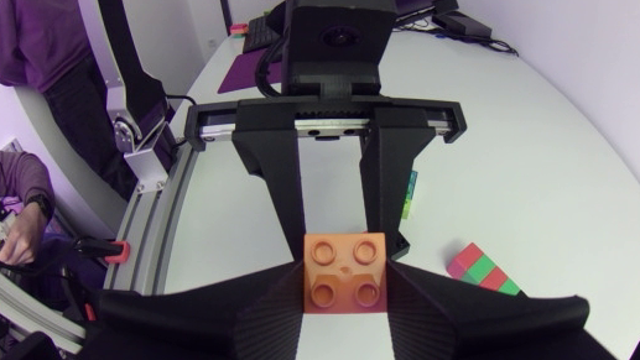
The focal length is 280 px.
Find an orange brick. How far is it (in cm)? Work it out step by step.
Pixel: (344, 256)
Edges: (344, 234), (344, 312)
Size in pixels = 312 - 234 = 78 px
Actual size ~ 3.2 cm
Depth = focal length * actual size / size in pixels = 280 * 3.2 / 78 = 11.5 cm
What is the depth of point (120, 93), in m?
0.232
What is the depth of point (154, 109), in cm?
28.9
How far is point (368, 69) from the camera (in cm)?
13.3
